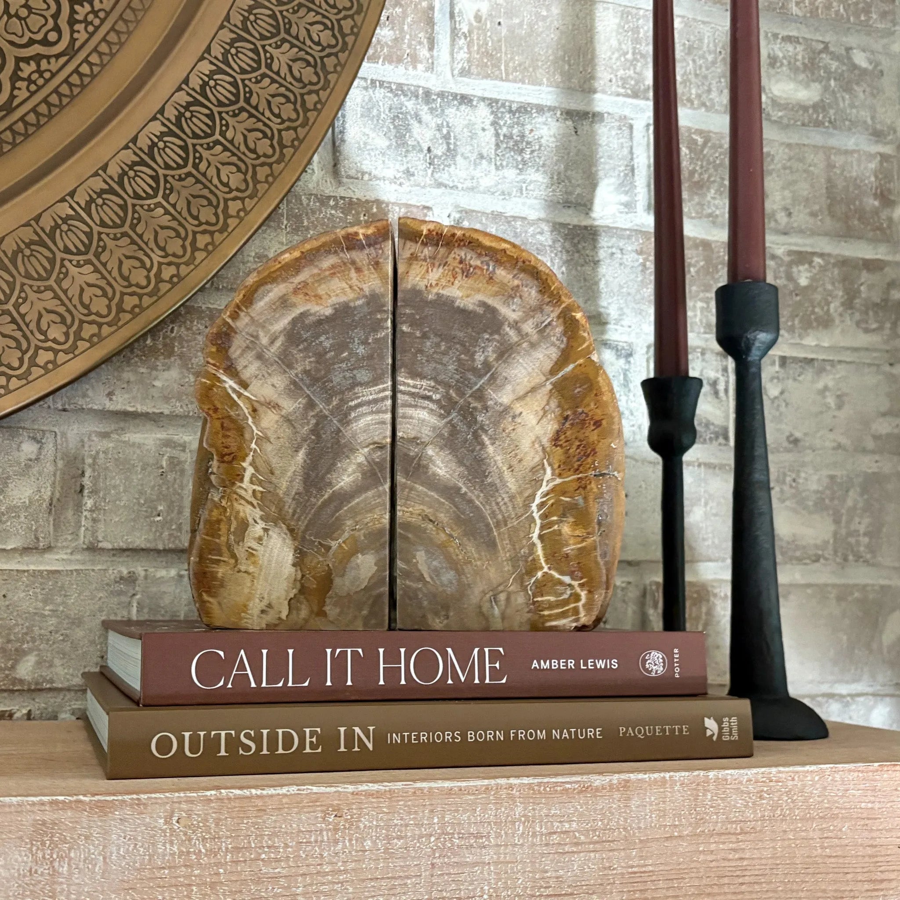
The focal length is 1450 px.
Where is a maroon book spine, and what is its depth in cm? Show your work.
Location: (415, 666)
Opposite edges: (145, 670), (703, 662)
Apparent size = √((703 - 145)² + (670 - 662)²) = 558 px
True size ≈ 25.2 cm
Distance from the camera = focal length · true size / apparent size = 1450 · 25.2 / 558 = 65.5 cm
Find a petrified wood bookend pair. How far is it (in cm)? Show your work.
Location: (406, 442)
Opposite edges: (204, 431), (622, 453)
Apparent size = √((622 - 204)² + (453 - 431)²) = 419 px
True size ≈ 20.6 cm
Distance from the camera = focal length · true size / apparent size = 1450 · 20.6 / 419 = 71.3 cm
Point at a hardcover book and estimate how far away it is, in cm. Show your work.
Location: (404, 735)
Opposite edges: (98, 735), (751, 731)
Apparent size = √((751 - 98)² + (735 - 731)²) = 653 px
True size ≈ 28.7 cm
Distance from the camera = focal length · true size / apparent size = 1450 · 28.7 / 653 = 63.7 cm
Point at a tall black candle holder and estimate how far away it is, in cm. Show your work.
Location: (755, 522)
Opposite edges: (741, 284), (770, 738)
Apparent size = √((770 - 741)² + (738 - 284)²) = 455 px
True size ≈ 24.8 cm
Distance from the camera = focal length · true size / apparent size = 1450 · 24.8 / 455 = 79.0 cm
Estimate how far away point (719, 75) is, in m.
0.982
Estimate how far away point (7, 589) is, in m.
0.822
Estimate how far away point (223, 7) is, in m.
0.842
